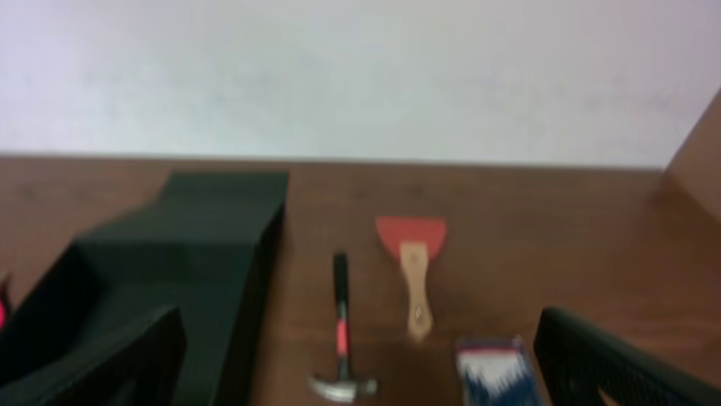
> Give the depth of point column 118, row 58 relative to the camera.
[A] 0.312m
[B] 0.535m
[B]
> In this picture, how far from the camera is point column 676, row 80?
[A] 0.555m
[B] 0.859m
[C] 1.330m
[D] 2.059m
[A]
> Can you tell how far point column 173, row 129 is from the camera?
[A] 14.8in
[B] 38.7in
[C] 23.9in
[C]
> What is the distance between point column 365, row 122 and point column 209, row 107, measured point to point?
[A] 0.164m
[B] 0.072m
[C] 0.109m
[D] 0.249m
[D]
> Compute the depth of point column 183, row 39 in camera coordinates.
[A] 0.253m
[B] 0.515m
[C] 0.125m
[B]
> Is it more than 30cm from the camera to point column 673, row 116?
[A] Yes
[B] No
[A]
